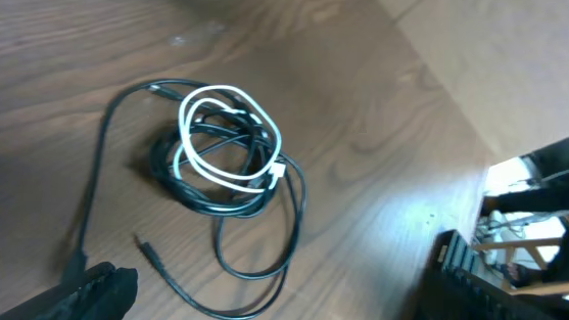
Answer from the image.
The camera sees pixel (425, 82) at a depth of 0.714 meters.
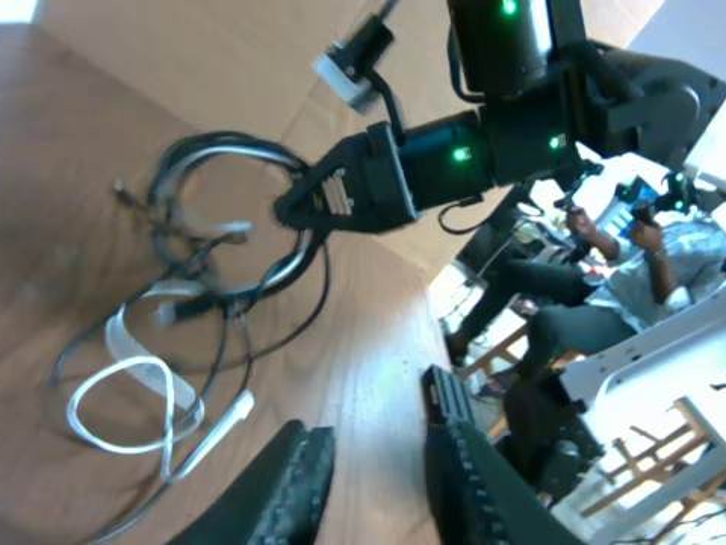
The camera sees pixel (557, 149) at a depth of 0.294 meters.
